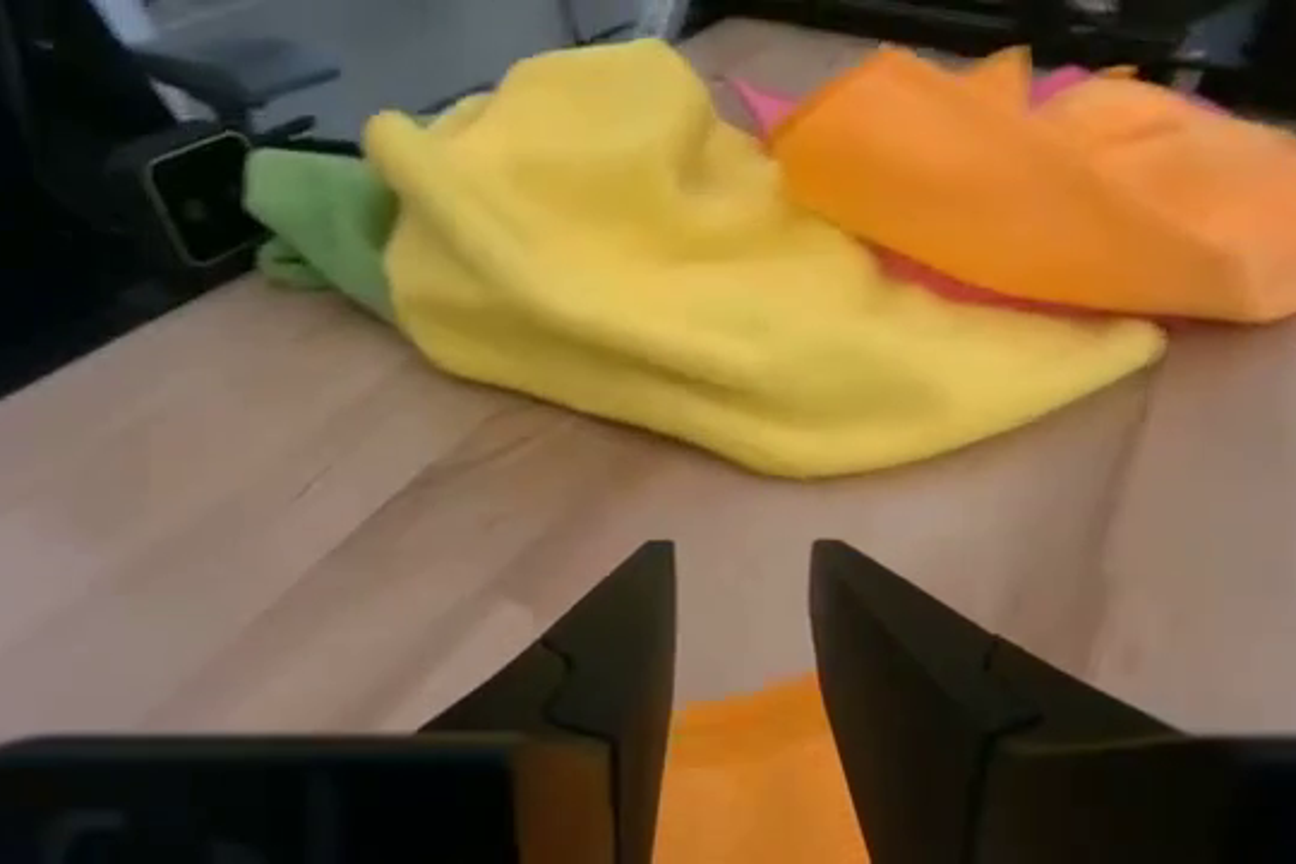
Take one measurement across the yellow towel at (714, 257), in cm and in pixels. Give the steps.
Actual span ≈ 25.6 cm
Edge pixels: (365, 146), (1106, 383)
Span in pixels = √((1106 − 365)² + (383 − 146)²) = 778 px
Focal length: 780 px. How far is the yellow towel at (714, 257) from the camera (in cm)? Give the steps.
Distance from the camera = focal length × actual span / span in pixels = 780 × 25.6 / 778 = 25.7 cm
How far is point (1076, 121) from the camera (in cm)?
33.1
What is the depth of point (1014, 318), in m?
0.280
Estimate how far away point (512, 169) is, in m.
0.277
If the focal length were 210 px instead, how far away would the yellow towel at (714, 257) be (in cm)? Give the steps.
Distance from the camera = focal length × actual span / span in pixels = 210 × 25.6 / 778 = 6.9 cm
